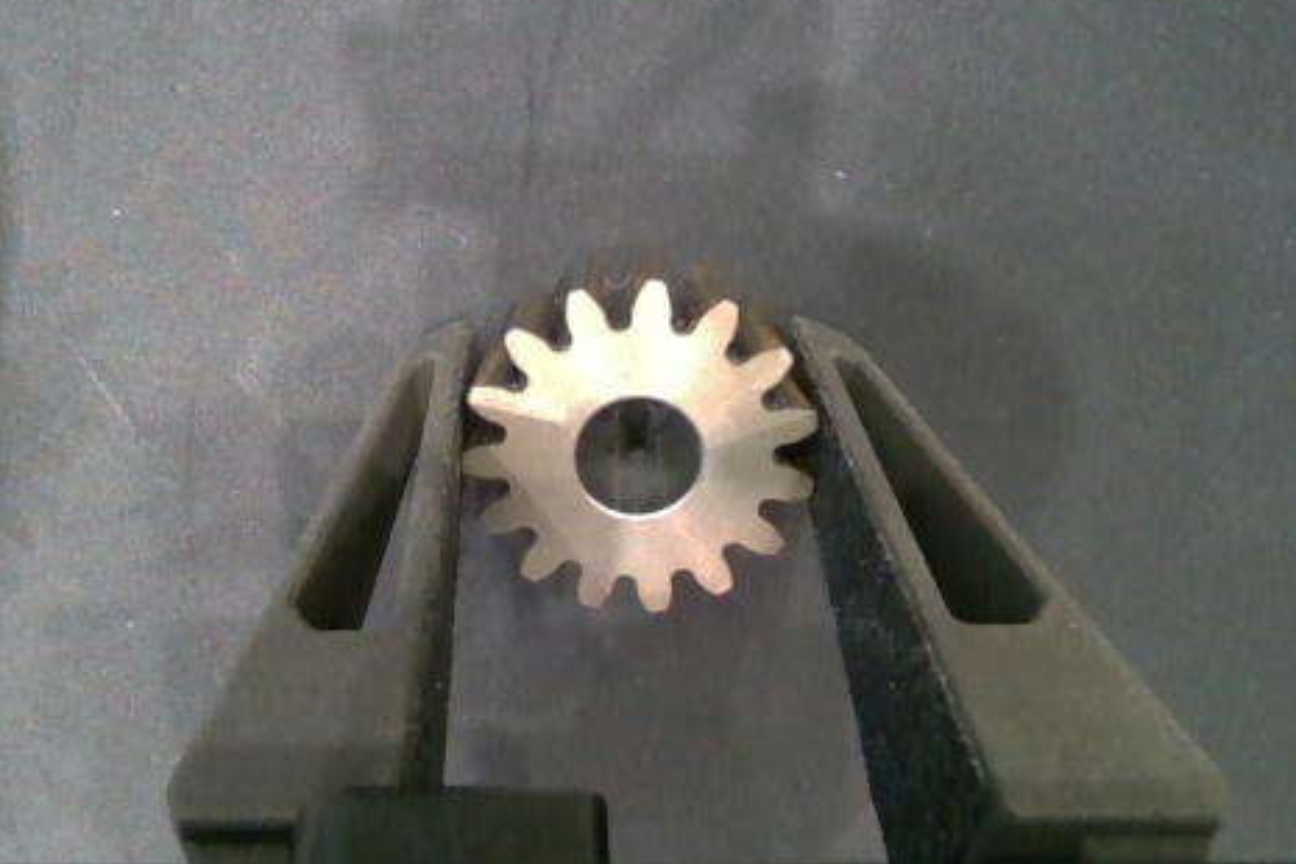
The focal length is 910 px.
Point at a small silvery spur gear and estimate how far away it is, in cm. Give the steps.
Pixel: (625, 477)
Edge pixels: (628, 579), (652, 278)
Apparent span = √((652 - 628)² + (579 - 278)²) = 302 px
Actual span ≈ 3.8 cm
Distance from the camera = focal length × actual span / apparent span = 910 × 3.8 / 302 = 11.5 cm
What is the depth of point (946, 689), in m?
0.070
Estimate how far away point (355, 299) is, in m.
0.130
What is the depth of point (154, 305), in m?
0.132
